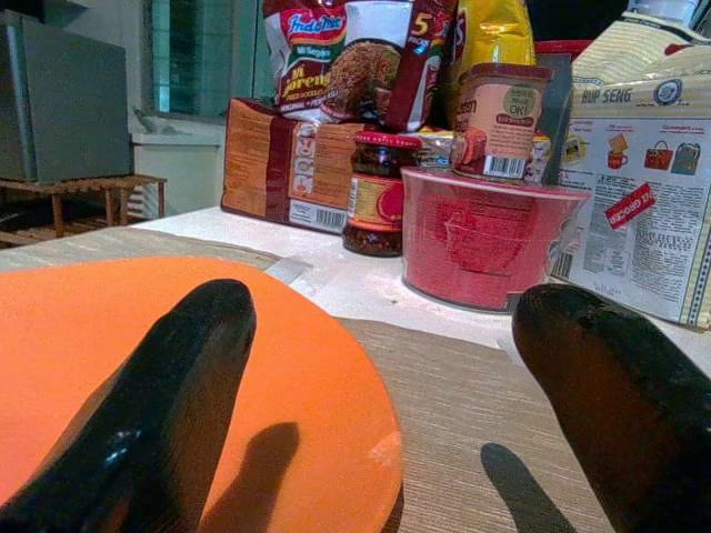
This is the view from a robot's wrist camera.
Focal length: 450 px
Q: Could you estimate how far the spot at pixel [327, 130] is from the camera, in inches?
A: About 17.5 in.
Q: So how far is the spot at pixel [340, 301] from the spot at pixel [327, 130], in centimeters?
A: Estimated: 22.1 cm.
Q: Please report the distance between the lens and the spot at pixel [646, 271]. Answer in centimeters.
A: Maybe 32.8 cm.
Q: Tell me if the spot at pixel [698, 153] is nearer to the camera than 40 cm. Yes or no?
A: yes
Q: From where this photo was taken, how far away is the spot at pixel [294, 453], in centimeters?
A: The depth is 13.1 cm.
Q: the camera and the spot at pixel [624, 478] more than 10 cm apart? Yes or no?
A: no
